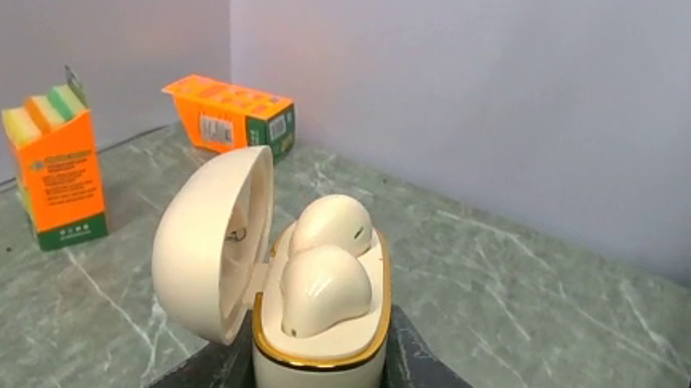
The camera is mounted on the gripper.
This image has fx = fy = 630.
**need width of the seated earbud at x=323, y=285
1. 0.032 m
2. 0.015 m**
2.

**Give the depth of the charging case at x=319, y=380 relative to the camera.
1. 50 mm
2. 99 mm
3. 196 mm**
2.

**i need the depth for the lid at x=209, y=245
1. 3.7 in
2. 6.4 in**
1.

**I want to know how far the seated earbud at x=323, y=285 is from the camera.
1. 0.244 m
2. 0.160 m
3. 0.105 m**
3.

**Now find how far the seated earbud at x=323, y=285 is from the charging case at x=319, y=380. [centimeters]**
1.6 cm

